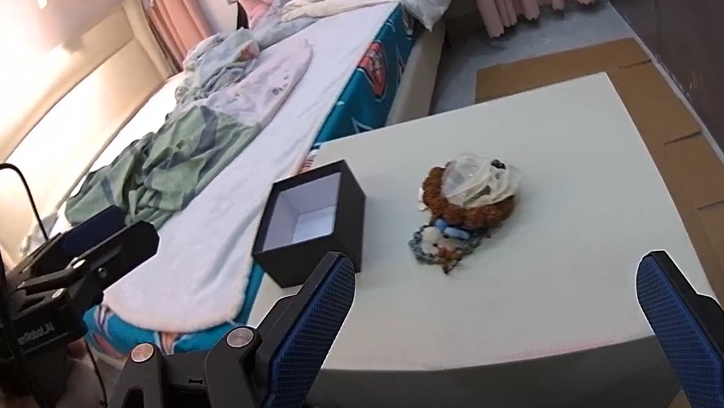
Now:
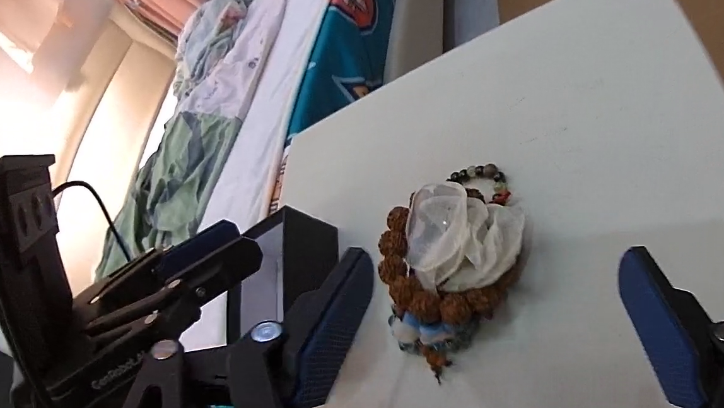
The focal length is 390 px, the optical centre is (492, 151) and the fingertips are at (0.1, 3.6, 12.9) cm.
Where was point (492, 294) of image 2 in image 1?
[499, 211]
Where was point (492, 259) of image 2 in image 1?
[504, 186]
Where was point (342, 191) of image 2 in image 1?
[371, 176]
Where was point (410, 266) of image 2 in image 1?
[444, 195]
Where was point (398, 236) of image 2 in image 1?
[438, 178]
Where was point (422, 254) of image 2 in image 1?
[453, 189]
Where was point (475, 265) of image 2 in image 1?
[492, 190]
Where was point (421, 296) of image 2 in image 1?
[451, 208]
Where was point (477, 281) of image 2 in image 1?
[492, 199]
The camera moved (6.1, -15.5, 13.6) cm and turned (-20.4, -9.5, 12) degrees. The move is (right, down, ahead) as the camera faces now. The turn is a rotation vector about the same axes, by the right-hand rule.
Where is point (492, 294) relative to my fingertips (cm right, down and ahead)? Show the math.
Match in image 1: (499, 211)
Lens distortion: small
Corrected for the turn = (499, 211) rotated by (20.4, 9.5, -12) degrees = (563, 61)
Disparity in y = 61 − 294 = -233 px
Pixels from centre = 61 − 151 = -90 px
Depth = (focal length × move down − pixels from centre × move ahead) ÷ disparity = (390 × (-15.5) − (-90) × 13.6) ÷ (-233) = (-6045 − (-1224)) ÷ (-233) = -4821 ÷ (-233) = 20.7 cm
Right of the camera ≈ 0.0 cm
Down from the camera ≈ 7.9 cm
From the fingertips = (right, down, depth) − fingertips = (0.0, 7.9, 20.7) − (0.1, 3.6, 12.9) = (-0.1, 4.3, 7.8) cm
If I closed now, would that point be between the fingertips? no
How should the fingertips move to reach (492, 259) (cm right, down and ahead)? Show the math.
Match in image 1: (504, 186)
Lens distortion: small
Corrected for the turn = (504, 186) rotated by (20.4, 9.5, -12) degrees = (564, 34)
Disparity in y = 34 − 259 = -225 px
Pixels from centre = 34 − 151 = -117 px
Depth = (focal length × move down − pixels from centre × move ahead) ÷ disparity = (390 × (-15.5) − (-117) × 13.6) ÷ (-225) = (-6045 − (-1591.2)) ÷ (-225) = -4453.8 ÷ (-225) = 19.8 cm
Right of the camera = (x − centre x) × depth ÷ focal length = (492 − 492) × 19.8 ÷ 390 = 0.0 cm
Down from the camera = (y − centre y) × depth ÷ focal length = (259 − 151) × 19.8 ÷ 390 = 5.5 cm
From the fingertips = (right, down, depth) − fingertips = (0.0, 5.5, 19.8) − (0.1, 3.6, 12.9) = (-0.1, 1.9, 6.9) cm
If I closed now, would that point be between the fingertips? no
